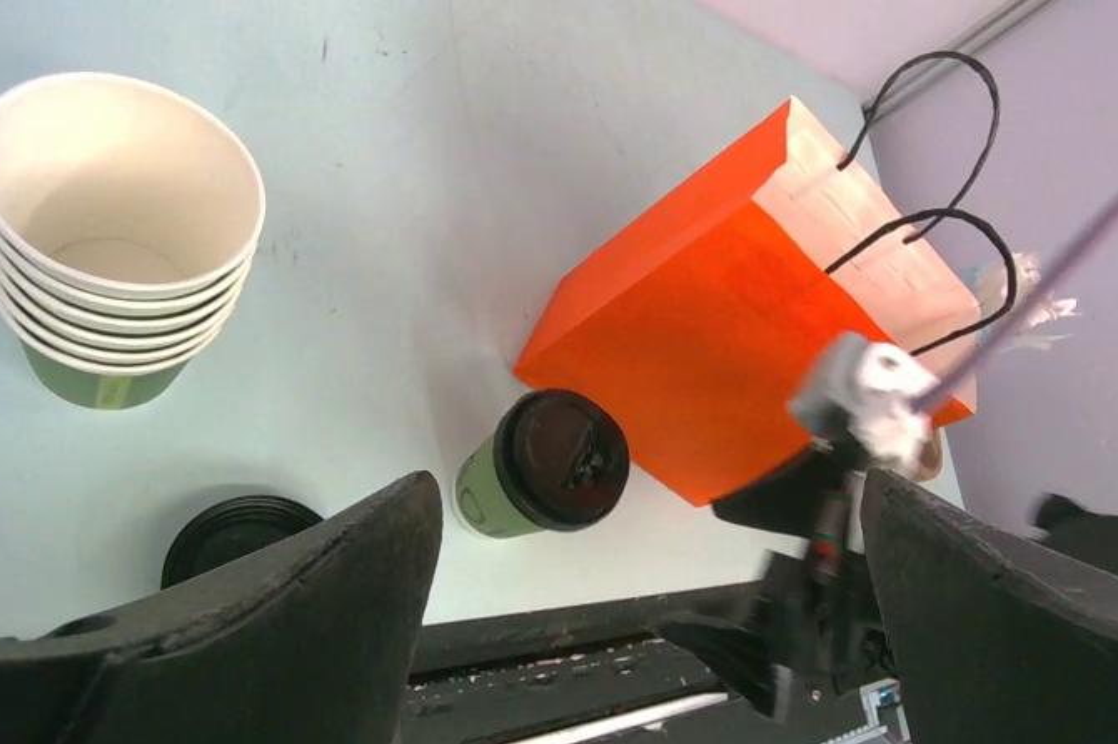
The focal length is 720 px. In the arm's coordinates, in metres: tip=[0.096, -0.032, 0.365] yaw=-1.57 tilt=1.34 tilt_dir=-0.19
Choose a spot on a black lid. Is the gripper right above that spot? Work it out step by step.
Black lid: pixel (558, 449)
Where the gripper would land: (276, 623)
Error right in the image ≈ 0.114 m
Error up in the image ≈ 0.098 m
Image right, in the arm's axes = (cos(yaw), sin(yaw)) = (cos(-1.57), sin(-1.57)) = (0.001, -1.000)
Image up, in the arm's axes = (-sin(yaw), cos(yaw)) = (1.000, 0.001)
Move = error right × image right + error up × image up = 0.114 × (0.001, -1.000) + 0.098 × (1.000, 0.001) = (0.098, -0.114) m
New position = tip + move = (0.096, -0.032) + (0.098, -0.114) = (0.194, -0.146) m
Distance to move = √(0.098² + (-0.114)²) = 0.150 m
Lined up (within 0.02 m)? 0.150 ≥ 0.02, so no
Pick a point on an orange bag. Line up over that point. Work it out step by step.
Orange bag: pixel (691, 321)
Where the gripper would land: (276, 623)
Error right in the image ≈ 0.174 m
Error up in the image ≈ 0.180 m
Image right, in the arm's axes = (cos(yaw), sin(yaw)) = (cos(-1.57), sin(-1.57)) = (0.001, -1.000)
Image up, in the arm's axes = (-sin(yaw), cos(yaw)) = (1.000, 0.001)
Move = error right × image right + error up × image up = 0.174 × (0.001, -1.000) + 0.180 × (1.000, 0.001) = (0.180, -0.174) m
New position = tip + move = (0.096, -0.032) + (0.180, -0.174) = (0.276, -0.206) m
Distance to move = √(0.180² + (-0.174)²) = 0.250 m
Already lined up (within 0.02 m)? 0.250 ≥ 0.02, so no
